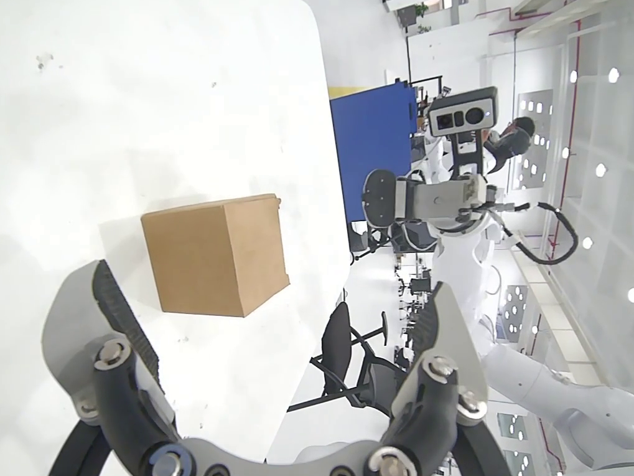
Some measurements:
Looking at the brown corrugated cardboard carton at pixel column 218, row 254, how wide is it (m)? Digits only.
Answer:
0.107
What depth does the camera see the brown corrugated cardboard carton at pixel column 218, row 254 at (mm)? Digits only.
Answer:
213
